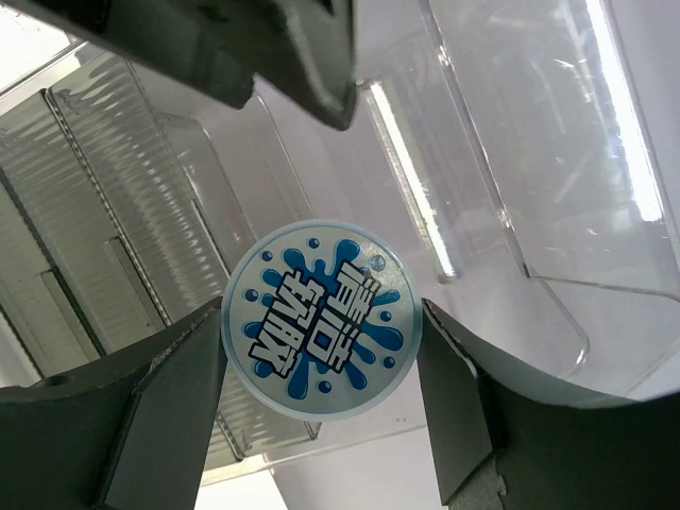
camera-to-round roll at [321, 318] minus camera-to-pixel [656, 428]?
approx. 8.7 cm
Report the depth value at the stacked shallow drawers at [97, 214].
approx. 23.4 cm
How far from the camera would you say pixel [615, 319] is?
approx. 39.1 cm
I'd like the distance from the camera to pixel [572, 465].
approx. 5.4 cm
